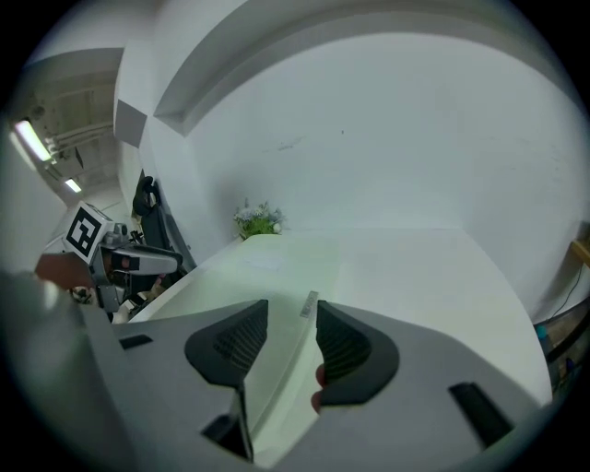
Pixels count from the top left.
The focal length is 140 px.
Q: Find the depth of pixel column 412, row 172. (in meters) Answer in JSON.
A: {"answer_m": 0.27}
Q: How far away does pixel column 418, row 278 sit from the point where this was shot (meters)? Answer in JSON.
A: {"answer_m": 0.20}
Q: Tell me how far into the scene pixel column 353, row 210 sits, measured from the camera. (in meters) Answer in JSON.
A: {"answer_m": 0.39}
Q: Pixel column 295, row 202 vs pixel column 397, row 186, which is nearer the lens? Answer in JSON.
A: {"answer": "pixel column 397, row 186"}
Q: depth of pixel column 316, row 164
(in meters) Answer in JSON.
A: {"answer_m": 0.37}
